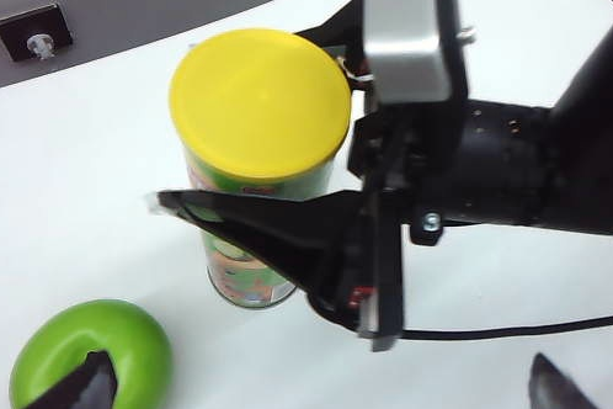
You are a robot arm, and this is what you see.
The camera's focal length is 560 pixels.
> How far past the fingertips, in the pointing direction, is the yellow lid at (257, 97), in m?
0.137 m
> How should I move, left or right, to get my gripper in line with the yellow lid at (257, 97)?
Left
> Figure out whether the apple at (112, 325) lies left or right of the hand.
Left
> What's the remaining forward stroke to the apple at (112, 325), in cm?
15.0 cm
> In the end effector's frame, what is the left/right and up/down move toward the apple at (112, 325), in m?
0.131 m left, 0.148 m down
